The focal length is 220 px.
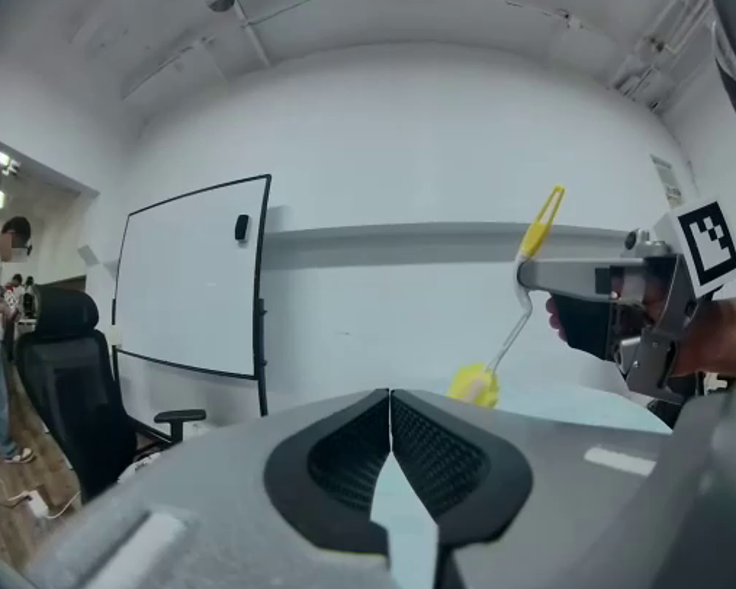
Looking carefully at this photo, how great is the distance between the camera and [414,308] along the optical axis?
44.75 inches

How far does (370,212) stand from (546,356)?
1263mm

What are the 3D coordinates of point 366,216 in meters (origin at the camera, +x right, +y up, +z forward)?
(-0.011, 0.387, 1.053)

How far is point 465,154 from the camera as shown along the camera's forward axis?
39.83 inches

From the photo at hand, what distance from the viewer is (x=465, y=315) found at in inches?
43.06

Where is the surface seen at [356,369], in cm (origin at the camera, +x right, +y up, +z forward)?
(-6.5, -39.9, 114.6)

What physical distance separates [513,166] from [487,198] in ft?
0.996

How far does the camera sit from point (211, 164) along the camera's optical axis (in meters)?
1.258

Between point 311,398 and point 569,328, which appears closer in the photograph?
point 569,328

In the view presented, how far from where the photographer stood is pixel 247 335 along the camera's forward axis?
2.967 feet

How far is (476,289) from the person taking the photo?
3.606ft

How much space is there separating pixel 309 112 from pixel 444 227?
3.865 feet

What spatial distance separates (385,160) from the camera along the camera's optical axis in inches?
42.15

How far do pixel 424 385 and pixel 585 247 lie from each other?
1.382 meters

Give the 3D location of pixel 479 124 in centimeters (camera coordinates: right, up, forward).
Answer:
(66.3, 104.5, 101.2)

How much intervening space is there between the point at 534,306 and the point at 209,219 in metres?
1.830

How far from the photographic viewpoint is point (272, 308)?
1245mm

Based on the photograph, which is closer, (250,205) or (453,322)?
(250,205)

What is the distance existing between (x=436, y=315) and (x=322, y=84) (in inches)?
69.80

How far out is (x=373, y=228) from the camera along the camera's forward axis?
3.578 feet
